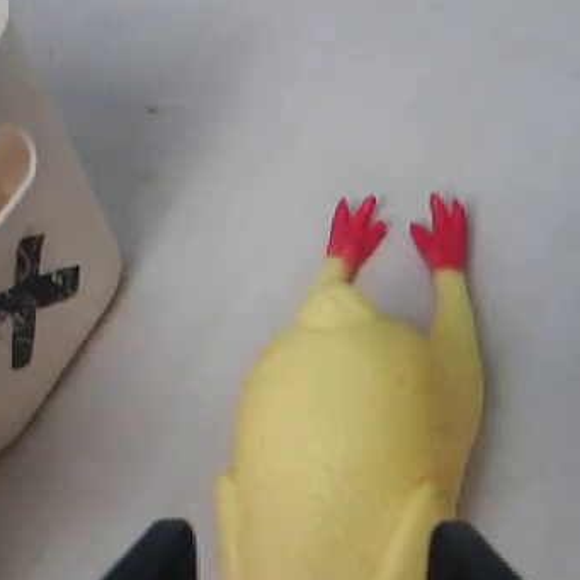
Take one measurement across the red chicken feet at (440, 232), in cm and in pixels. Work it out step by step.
Physical size ≈ 2.6 cm
Edge pixels: (410, 232), (466, 232)
Size in pixels = 466 − 410 = 56 px
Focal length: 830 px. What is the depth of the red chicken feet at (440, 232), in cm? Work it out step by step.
Distance = focal length × physical size / size in pixels = 830 × 2.6 / 56 = 38.5 cm
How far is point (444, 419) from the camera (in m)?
0.285
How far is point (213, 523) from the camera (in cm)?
32.8
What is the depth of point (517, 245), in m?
0.379
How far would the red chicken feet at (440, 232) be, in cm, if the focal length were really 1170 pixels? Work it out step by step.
Distance = focal length × physical size / size in pixels = 1170 × 2.6 / 56 = 54.3 cm
